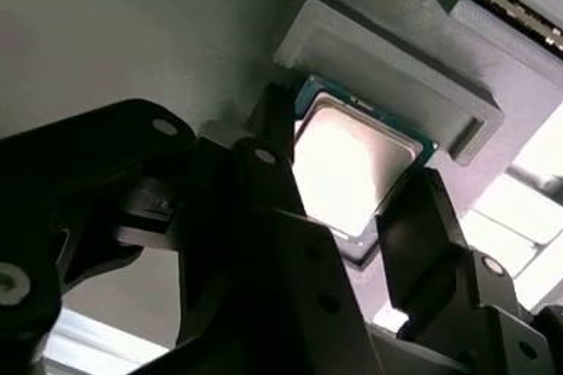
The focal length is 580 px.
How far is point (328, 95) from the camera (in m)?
0.138
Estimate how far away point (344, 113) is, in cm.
13.9
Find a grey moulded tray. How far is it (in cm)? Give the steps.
Pixel: (335, 44)
Opposite edges: (291, 24), (492, 134)
Apparent span = √((492 - 291)² + (134 - 24)²) = 229 px
Actual span ≈ 5.8 cm
Distance from the camera = focal length × actual span / apparent span = 580 × 5.8 / 229 = 14.7 cm
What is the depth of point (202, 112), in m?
0.159
